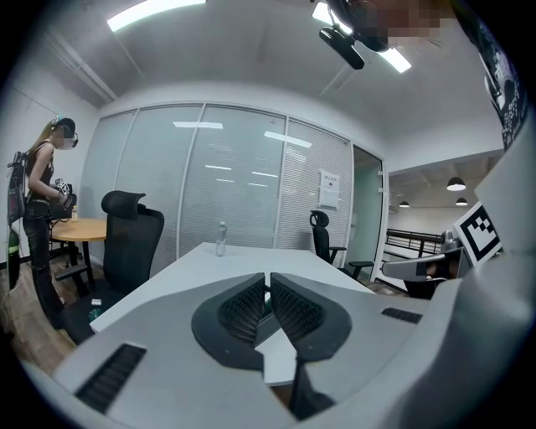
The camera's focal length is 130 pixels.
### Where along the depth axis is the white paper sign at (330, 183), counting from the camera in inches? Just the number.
59.7

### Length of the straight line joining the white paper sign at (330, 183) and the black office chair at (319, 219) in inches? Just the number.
25.6

